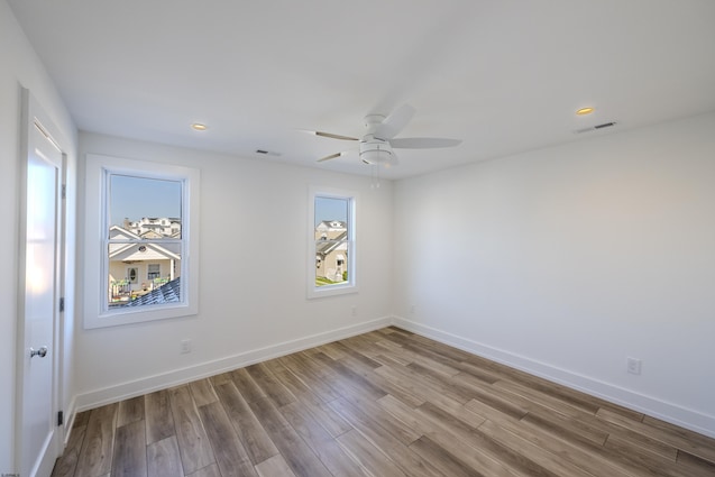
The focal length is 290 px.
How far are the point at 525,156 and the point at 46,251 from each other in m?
4.26

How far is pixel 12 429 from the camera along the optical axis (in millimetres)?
1290

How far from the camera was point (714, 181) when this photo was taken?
2.23m

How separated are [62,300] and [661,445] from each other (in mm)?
4512

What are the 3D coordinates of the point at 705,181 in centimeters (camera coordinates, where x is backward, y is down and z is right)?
(-227, -45, 277)

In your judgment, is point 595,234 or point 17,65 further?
point 595,234

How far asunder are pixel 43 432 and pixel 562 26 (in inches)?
142

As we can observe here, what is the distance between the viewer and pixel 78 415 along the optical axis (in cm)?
247

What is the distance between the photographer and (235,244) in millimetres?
3415

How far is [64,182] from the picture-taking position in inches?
81.4

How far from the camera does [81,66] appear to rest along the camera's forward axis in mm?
1667

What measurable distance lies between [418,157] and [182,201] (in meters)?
2.78

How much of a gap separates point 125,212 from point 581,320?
4750 millimetres

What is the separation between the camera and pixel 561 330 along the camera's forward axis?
3.03 m

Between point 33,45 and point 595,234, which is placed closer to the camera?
point 33,45

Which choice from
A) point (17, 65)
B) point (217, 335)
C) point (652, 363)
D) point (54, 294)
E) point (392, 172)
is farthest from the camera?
point (392, 172)

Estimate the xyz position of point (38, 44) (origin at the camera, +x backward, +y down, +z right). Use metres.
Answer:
(-1.46, -0.99, -1.62)

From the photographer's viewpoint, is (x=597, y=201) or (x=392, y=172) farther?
(x=392, y=172)

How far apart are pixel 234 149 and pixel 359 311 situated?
2.92 meters

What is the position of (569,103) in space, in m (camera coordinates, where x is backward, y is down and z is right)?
(-2.09, -0.99, 1.56)

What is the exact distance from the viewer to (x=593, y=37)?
55.5 inches

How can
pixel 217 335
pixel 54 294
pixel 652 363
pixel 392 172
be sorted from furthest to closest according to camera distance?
pixel 392 172
pixel 217 335
pixel 652 363
pixel 54 294

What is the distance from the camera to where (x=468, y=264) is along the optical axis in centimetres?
389
